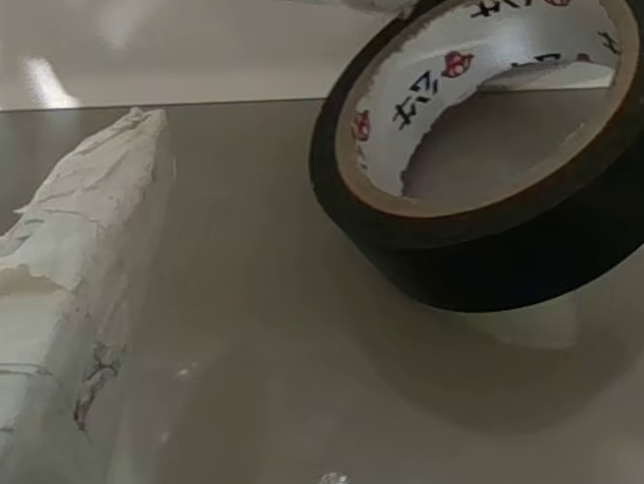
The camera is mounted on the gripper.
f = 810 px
Estimate how far from the lens the black tape roll at x=510, y=132 is. A rough figure will do.
Answer:
Its depth is about 17 cm.
Distance of pixel x=363, y=215 from the lens? A rough figure will do.
Answer:
14 cm.
Estimate the camera's range to pixel x=434, y=66. A rough figure will do.
Answer:
It's about 17 cm away.
Which is nearer in depth, pixel x=300, y=89 or pixel x=629, y=141?
Answer:
pixel x=629, y=141
